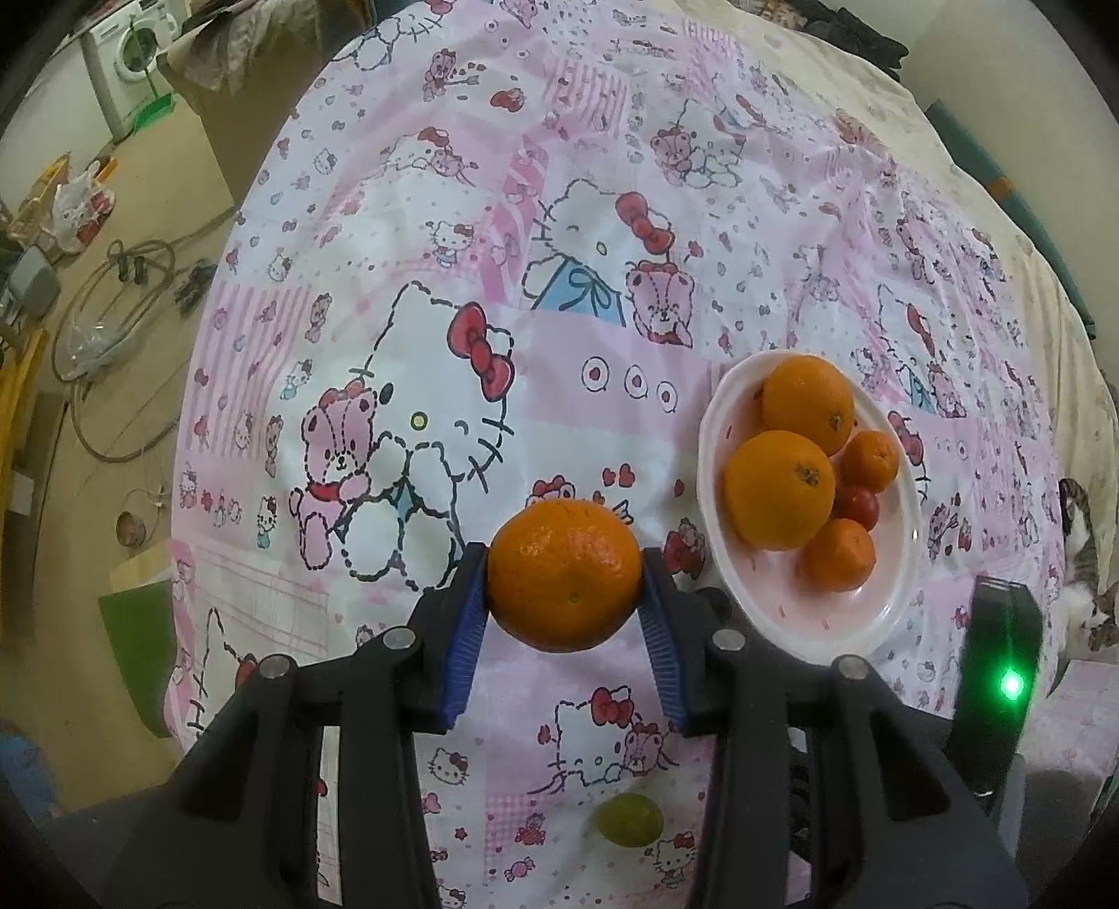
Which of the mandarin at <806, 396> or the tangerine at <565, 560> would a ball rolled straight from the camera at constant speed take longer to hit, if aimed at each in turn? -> The mandarin.
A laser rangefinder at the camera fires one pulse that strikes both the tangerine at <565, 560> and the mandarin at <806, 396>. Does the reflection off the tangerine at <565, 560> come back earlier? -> Yes.
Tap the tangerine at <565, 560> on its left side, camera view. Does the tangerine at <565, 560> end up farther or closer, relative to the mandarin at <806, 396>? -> Closer.
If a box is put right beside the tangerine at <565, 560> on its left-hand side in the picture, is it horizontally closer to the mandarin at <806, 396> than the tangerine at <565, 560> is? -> No.
